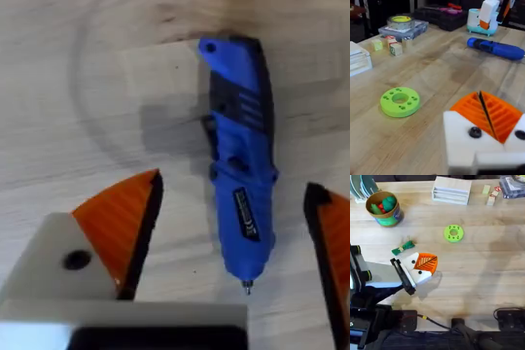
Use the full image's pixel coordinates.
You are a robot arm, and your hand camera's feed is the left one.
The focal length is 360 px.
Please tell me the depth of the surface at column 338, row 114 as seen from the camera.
Somewhere near 284mm.
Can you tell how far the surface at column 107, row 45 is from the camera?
The camera is 266mm from the surface at column 107, row 45.
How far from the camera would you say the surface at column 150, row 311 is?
119mm from the camera.
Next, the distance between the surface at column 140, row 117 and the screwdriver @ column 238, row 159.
About 85mm.
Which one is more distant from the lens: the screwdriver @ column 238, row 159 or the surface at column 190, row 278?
The surface at column 190, row 278 sits farther back.
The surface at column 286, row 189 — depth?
Roughly 313mm.
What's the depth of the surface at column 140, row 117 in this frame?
Approximately 287mm.
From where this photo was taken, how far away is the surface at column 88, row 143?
Close to 296mm.
